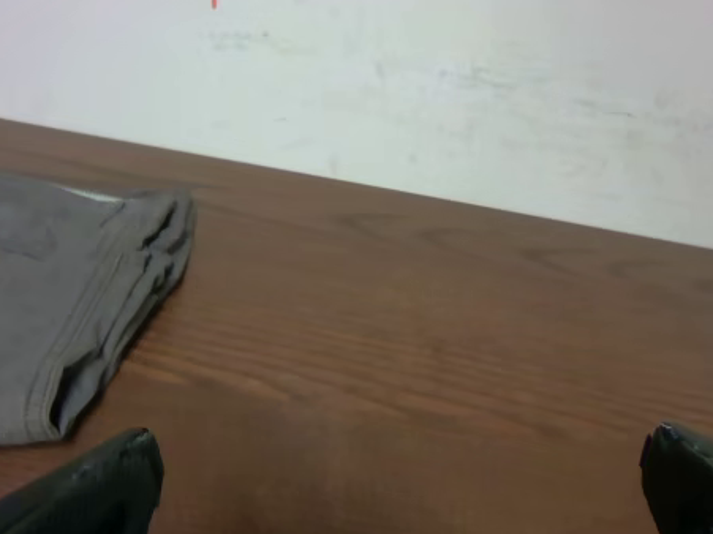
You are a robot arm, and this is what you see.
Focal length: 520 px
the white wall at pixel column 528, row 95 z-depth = 0.541 m
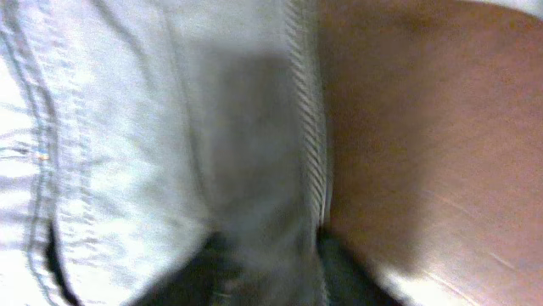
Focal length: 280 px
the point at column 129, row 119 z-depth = 0.120 m
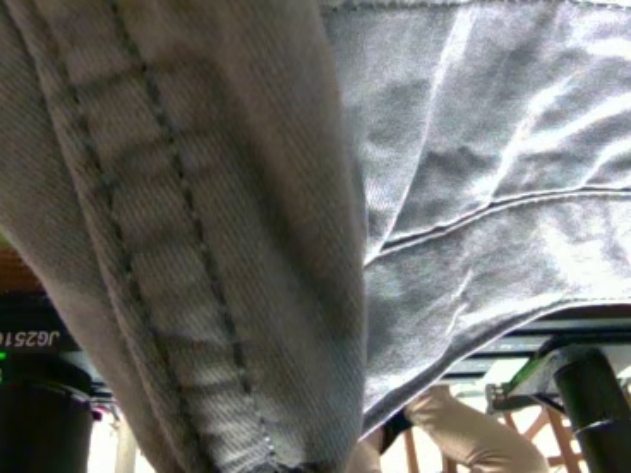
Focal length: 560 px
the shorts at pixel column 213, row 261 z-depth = 0.083 m
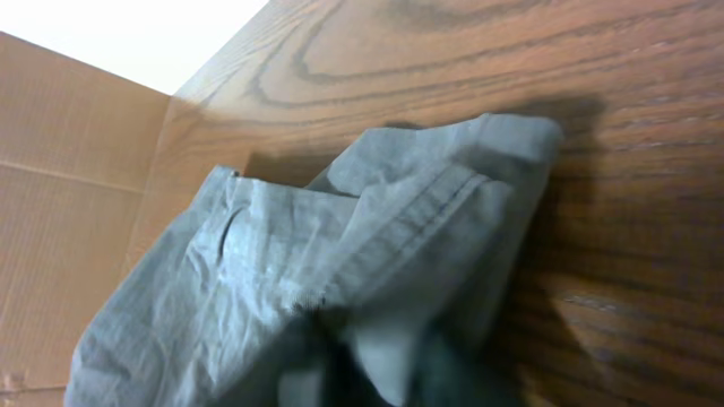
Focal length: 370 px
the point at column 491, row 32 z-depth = 0.145 m
